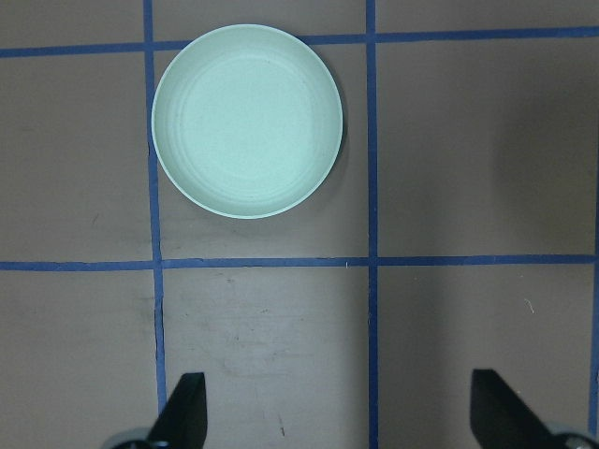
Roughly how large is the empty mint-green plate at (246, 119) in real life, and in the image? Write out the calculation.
Physical size ≈ 19.8 cm
Opposite edges: (247, 24), (247, 218)
Size in the image = 218 − 24 = 194 px
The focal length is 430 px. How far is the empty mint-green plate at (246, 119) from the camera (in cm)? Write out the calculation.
Distance = focal length × physical size ÷ size in the image = 430 × 19.8 ÷ 194 = 43.9 cm
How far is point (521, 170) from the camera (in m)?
0.46
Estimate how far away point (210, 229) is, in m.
0.48
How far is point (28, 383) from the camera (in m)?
0.51
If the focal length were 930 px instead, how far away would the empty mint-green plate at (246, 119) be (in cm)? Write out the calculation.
Distance = focal length × physical size ÷ size in the image = 930 × 19.8 ÷ 194 = 94.9 cm
